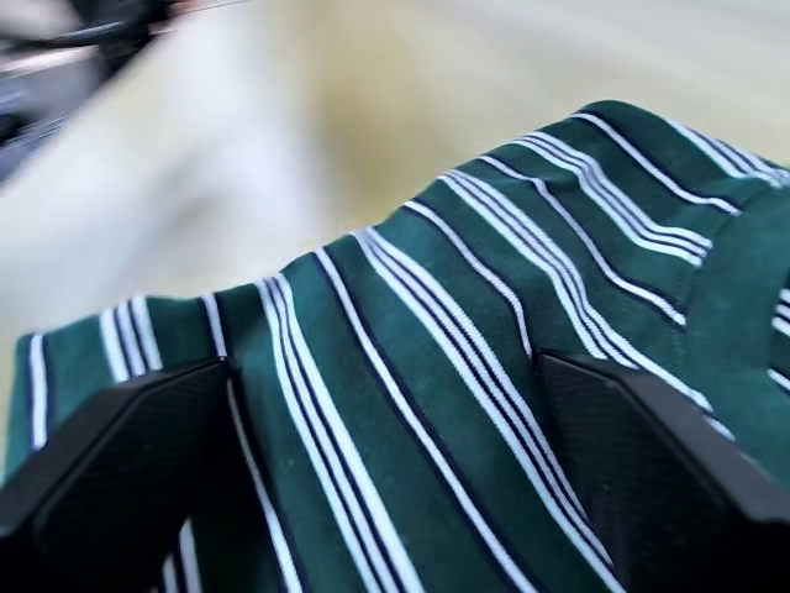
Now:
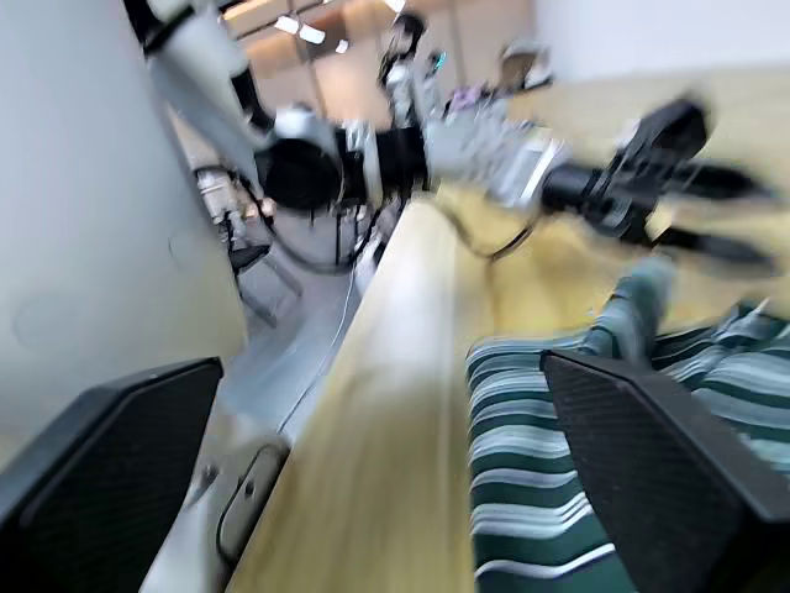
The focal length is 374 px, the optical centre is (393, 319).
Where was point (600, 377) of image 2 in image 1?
on the gripper
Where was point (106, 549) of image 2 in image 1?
on the gripper
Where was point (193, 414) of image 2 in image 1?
on the gripper
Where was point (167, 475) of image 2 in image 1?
on the gripper
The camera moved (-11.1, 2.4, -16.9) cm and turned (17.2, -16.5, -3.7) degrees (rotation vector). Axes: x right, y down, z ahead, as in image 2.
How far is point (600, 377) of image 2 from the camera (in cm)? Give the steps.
Match in image 1: it moves with the camera, so can't triangulate
Estimated depth ≈ 7.4 cm
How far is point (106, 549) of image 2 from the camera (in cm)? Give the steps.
Match in image 1: it moves with the camera, so can't triangulate
Estimated depth ≈ 5.8 cm
